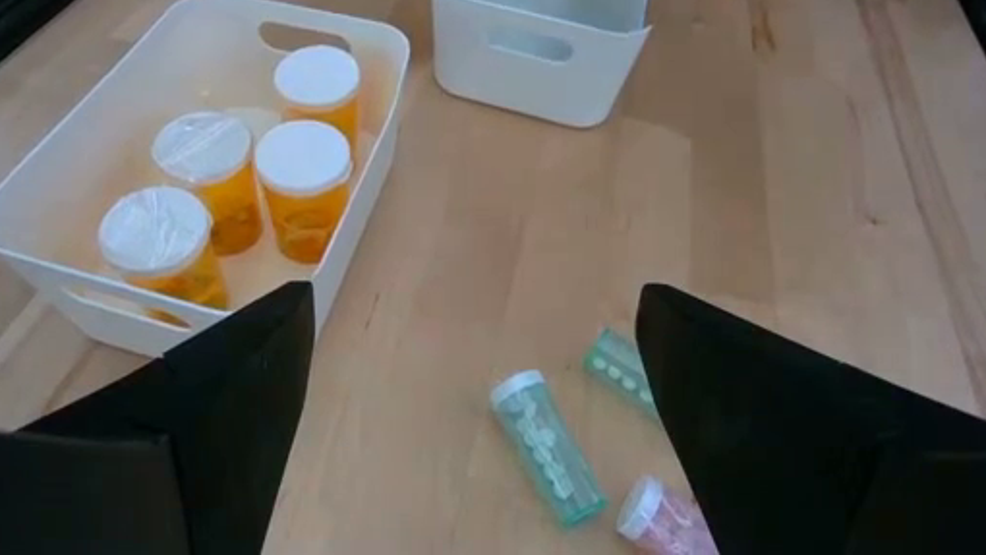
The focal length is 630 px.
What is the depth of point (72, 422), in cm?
6.2
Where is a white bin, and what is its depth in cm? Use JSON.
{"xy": [200, 62], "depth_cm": 37.3}
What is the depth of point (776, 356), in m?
0.075
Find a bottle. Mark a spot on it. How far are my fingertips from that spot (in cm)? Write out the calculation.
Where the fingertips would meet: at (475, 322), depth ≈ 11.0 cm
Bottle: at (203, 142), depth ≈ 29.6 cm
Ahead = object depth − fingertip depth = 29.6 − 11.0 = 18.6 cm
Right of the fingertips ≈ -11.1 cm
Down from the fingertips ≈ -5.3 cm
Distance = √(ahead² + right² + down²) = √(18.6² + (-11.1)² + (-5.3)²) = 22.3 cm
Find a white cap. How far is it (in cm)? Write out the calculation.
Location: (302, 159)
Edge pixels: (256, 158), (348, 158)
Span in the image = 348 − 256 = 92 px
Real span ≈ 4.3 cm
Distance = focal length × real span ÷ span in the image = 630 × 4.3 ÷ 92 = 29.4 cm
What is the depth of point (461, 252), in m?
0.352
